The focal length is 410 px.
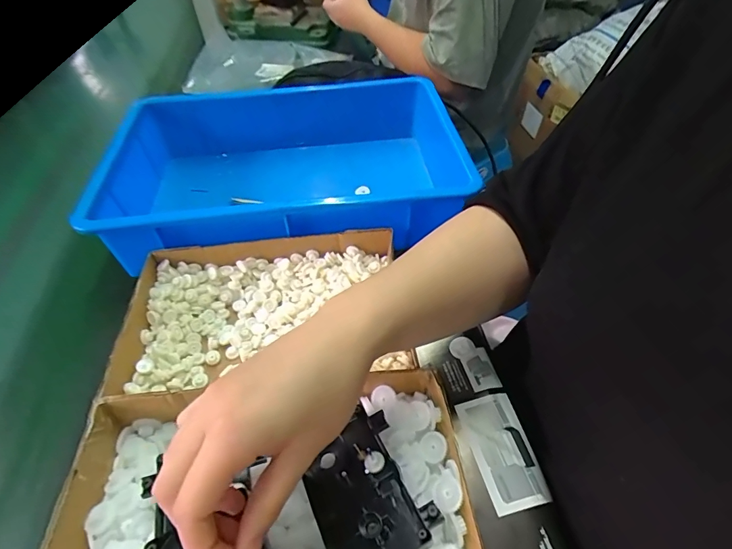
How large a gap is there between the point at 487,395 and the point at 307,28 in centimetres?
77.9

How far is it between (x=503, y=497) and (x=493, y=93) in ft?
2.430

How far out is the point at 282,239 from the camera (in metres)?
0.429

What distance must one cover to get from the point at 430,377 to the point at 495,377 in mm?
83

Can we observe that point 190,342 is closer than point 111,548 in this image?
No

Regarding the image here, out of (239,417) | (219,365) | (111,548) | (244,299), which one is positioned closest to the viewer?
(239,417)

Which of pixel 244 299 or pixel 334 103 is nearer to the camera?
pixel 244 299

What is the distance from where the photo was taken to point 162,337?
383 mm

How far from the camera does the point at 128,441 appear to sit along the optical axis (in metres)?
0.319

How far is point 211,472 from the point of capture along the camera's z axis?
190 mm

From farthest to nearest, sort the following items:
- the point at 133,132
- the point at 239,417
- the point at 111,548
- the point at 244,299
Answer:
the point at 133,132, the point at 244,299, the point at 111,548, the point at 239,417

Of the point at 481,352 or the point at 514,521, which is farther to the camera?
the point at 481,352

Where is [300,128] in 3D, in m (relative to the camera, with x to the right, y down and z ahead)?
(-0.095, -0.211, 0.598)

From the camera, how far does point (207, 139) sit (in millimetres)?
579

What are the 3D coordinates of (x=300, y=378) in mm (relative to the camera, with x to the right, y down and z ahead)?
(-34, 54, 213)

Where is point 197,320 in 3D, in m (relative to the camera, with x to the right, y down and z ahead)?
(-0.167, 0.045, 0.409)

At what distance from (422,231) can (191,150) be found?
35.5 cm

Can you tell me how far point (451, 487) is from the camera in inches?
10.62

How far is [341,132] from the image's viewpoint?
60.9 centimetres

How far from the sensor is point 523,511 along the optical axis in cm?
30.2

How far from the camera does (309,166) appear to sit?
2.063 ft

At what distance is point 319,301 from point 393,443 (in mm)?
166

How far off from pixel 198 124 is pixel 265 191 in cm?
12.8
